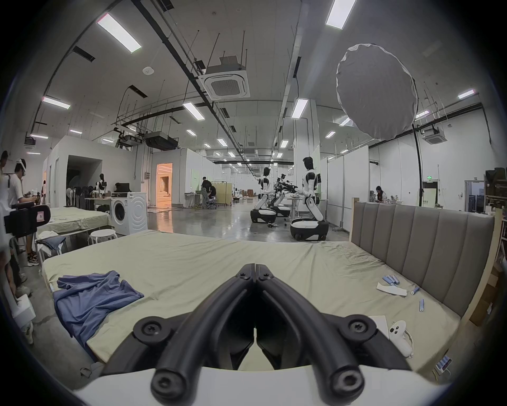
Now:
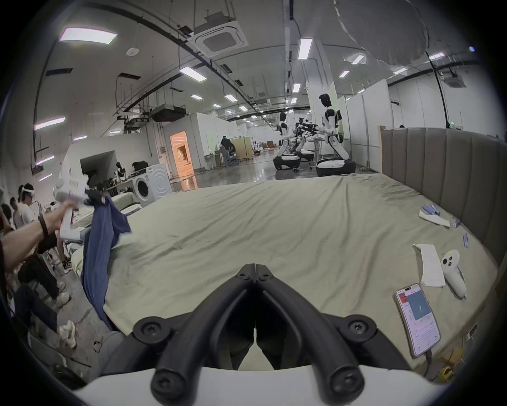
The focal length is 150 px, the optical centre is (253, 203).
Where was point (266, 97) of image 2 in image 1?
[254, 148]
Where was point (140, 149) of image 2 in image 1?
[126, 168]
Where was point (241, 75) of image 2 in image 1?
[236, 122]
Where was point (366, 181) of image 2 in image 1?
[333, 251]
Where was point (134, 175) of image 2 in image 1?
[114, 195]
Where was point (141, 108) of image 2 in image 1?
[138, 128]
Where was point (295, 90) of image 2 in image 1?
[282, 146]
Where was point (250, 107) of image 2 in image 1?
[238, 155]
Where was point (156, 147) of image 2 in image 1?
[141, 171]
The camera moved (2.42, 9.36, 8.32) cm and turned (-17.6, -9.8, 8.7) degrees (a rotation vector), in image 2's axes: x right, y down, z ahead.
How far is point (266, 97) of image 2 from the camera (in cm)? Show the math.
Same point in image 1: (254, 148)
Lens distortion: too large to triangulate
Estimated depth ≈ 738.1 cm
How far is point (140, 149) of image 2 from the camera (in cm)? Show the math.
Same point in image 1: (126, 168)
Lens distortion: too large to triangulate
Estimated depth ≈ 613.7 cm
